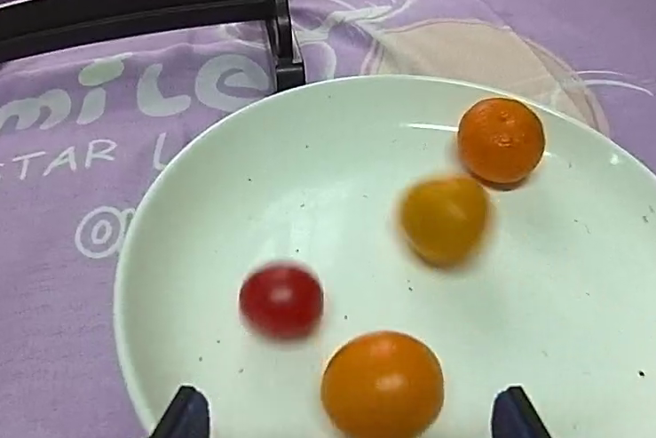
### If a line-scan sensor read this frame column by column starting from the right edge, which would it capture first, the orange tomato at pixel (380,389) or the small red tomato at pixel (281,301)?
the orange tomato

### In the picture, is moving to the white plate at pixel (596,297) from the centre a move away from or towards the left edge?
away from

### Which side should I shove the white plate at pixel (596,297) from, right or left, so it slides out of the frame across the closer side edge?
left

